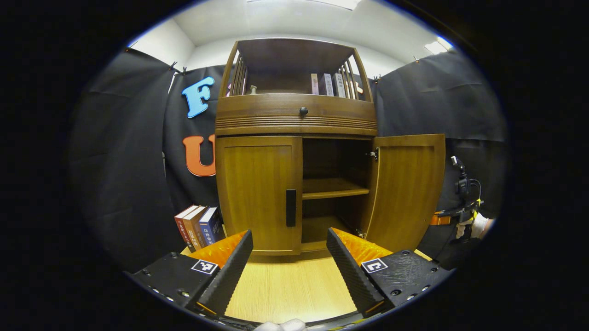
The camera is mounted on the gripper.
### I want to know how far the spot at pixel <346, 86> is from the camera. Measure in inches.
approx. 24.2 in

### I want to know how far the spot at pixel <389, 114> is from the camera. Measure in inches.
approx. 37.5 in

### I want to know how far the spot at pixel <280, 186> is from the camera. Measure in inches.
approx. 17.3 in

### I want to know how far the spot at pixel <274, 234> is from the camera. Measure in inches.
approx. 18.3 in

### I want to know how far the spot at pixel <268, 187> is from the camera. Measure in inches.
approx. 17.1 in

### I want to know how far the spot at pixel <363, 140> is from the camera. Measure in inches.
approx. 20.4 in

